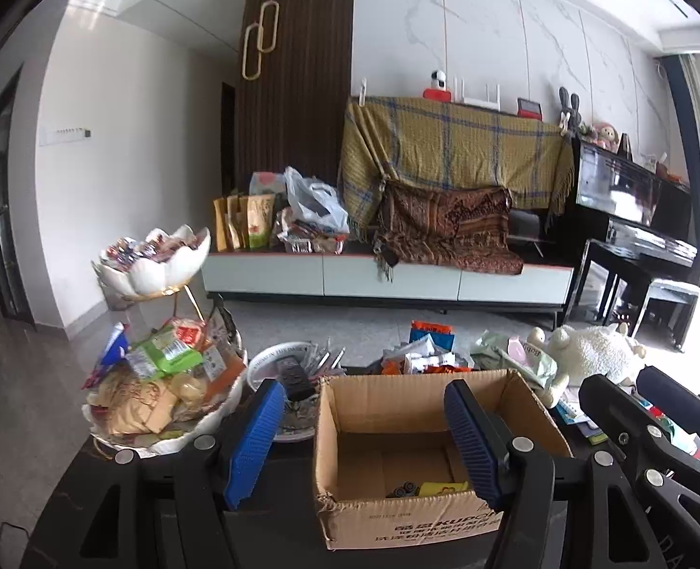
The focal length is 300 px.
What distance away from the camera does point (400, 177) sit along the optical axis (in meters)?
1.396

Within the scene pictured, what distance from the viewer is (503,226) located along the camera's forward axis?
4.679ft

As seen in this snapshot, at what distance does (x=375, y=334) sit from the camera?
1.425 m

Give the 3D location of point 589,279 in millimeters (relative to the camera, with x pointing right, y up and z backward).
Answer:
(1774, 74, -1681)

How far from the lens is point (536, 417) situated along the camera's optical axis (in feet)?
0.807

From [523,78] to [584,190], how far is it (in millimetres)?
768

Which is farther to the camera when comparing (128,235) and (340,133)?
(128,235)

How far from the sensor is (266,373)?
445mm

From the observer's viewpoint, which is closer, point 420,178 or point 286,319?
point 420,178

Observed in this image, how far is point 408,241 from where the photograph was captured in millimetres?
1441

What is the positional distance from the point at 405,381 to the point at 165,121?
3126 millimetres

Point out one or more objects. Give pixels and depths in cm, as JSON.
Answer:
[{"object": "cardboard box", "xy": [410, 458], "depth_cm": 34.1}, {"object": "snack bowl", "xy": [169, 405], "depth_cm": 29.6}, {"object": "dark counter", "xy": [275, 540], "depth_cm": 24.0}]

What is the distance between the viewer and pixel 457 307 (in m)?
1.390

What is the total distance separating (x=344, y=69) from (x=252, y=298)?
4.442 feet

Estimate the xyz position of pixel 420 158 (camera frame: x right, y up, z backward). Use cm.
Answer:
(33.8, 63.0, -135.0)

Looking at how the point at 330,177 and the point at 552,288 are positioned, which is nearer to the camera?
the point at 552,288

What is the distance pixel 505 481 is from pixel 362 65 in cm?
181.5

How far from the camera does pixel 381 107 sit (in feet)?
4.189
